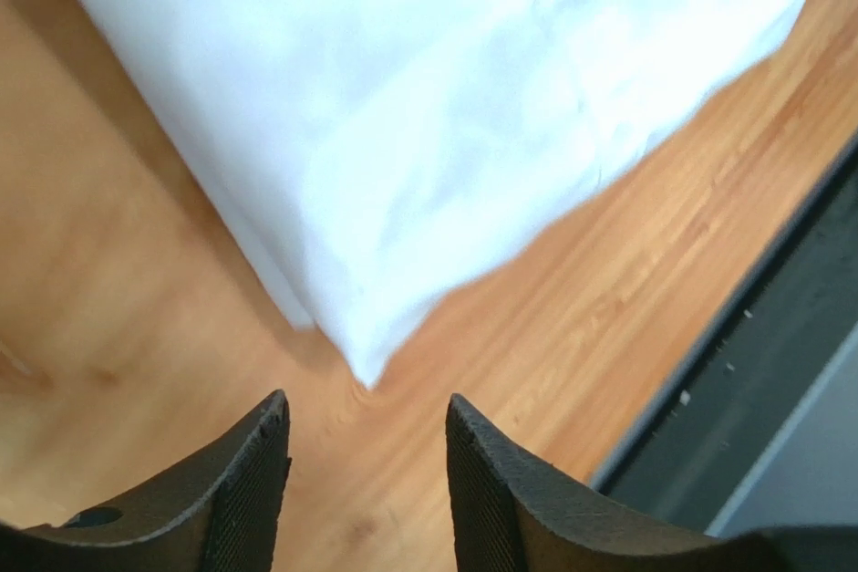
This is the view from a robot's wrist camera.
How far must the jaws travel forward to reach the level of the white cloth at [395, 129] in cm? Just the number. 9.8
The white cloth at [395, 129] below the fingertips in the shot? no
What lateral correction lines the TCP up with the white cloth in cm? right by 0.9
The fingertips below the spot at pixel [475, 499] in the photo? no
